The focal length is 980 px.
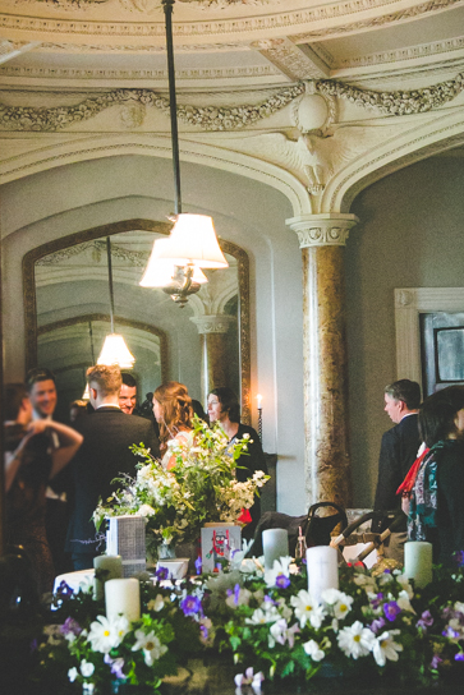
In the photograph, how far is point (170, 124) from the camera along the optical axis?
11.5 ft

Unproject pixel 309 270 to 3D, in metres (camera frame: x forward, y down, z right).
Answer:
(3.59, -0.28, 0.29)

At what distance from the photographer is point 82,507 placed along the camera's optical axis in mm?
2820

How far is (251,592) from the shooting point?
2.78 m

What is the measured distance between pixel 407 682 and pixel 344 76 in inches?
90.8

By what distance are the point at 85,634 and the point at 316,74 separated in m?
2.29

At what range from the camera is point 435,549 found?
3147 millimetres

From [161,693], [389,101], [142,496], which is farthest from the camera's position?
[389,101]

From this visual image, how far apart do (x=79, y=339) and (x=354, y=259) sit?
3.97ft

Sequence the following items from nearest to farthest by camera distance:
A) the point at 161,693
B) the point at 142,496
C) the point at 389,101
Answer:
the point at 161,693, the point at 142,496, the point at 389,101

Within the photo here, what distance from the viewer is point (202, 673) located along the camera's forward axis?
2.60 meters

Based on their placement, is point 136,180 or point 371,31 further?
point 371,31

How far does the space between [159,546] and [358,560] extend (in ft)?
2.19

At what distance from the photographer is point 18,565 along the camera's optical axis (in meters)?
2.50

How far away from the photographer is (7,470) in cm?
257

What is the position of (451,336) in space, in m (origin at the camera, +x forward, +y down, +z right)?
(3.42, -0.04, 0.77)

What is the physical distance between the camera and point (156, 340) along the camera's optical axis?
3.18 meters

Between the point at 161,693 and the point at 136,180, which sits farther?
the point at 136,180

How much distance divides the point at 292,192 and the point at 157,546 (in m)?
1.36

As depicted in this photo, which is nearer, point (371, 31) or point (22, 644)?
point (22, 644)

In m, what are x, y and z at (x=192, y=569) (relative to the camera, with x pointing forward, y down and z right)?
(3.16, 0.71, -0.13)

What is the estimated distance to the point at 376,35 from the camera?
3882mm

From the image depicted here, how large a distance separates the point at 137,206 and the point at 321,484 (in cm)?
118
